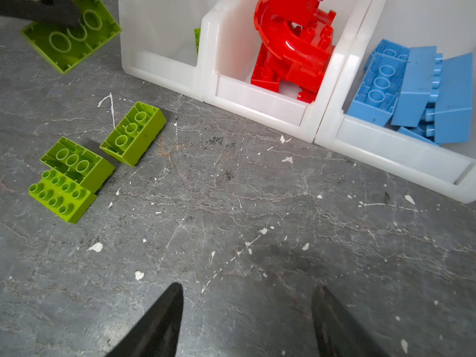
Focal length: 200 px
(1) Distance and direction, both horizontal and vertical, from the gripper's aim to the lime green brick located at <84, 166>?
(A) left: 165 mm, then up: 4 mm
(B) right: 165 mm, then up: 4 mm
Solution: A
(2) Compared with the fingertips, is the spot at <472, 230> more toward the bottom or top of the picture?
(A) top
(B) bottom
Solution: A
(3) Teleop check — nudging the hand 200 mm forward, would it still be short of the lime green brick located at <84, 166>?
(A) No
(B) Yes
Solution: A
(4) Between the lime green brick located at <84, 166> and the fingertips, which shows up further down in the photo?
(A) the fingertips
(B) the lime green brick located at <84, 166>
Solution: A
